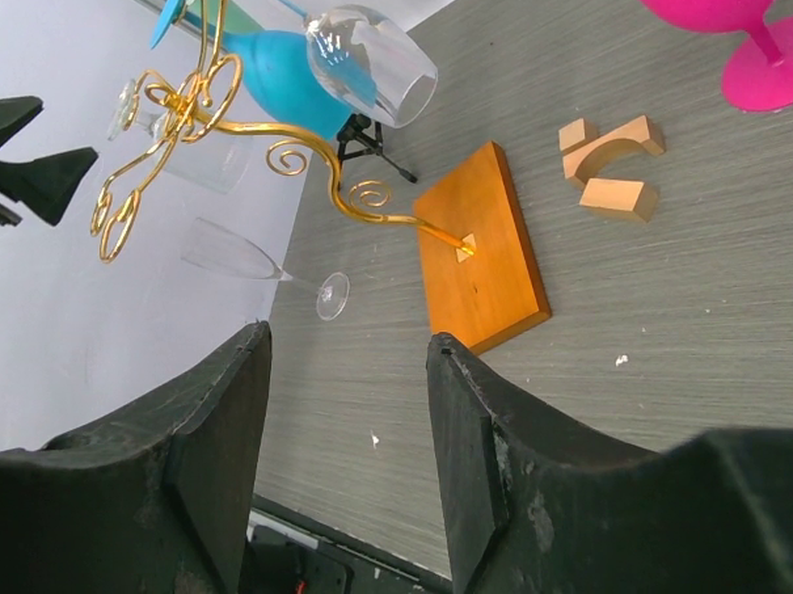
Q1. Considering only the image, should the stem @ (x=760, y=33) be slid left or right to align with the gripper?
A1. Left

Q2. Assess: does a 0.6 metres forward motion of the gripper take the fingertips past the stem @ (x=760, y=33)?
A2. Yes

